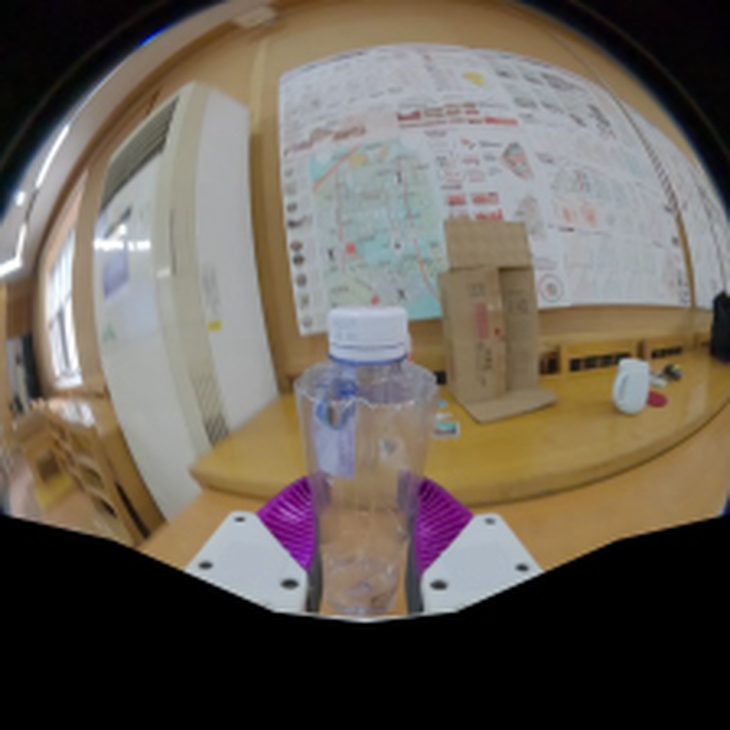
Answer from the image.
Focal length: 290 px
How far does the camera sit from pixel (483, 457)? I'd say 16 in.
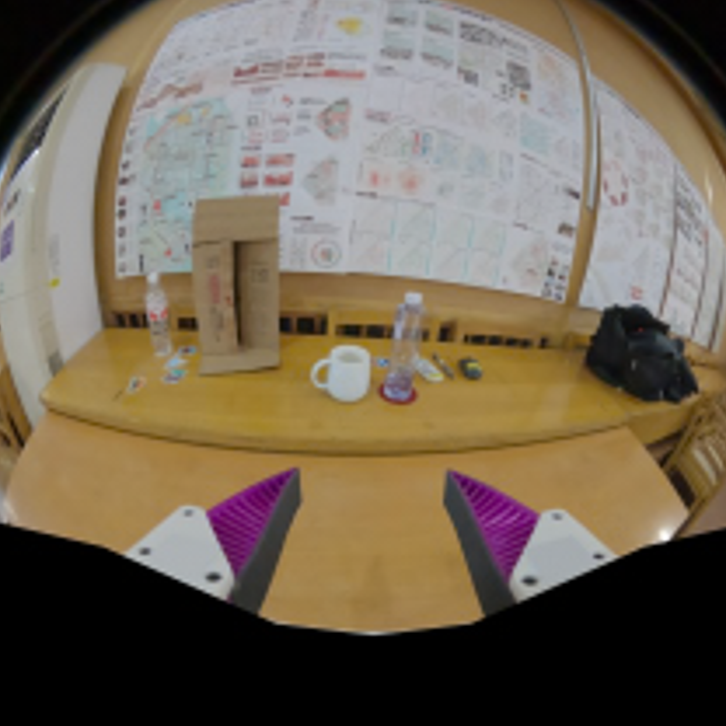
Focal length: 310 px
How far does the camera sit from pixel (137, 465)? I'd say 18 in.
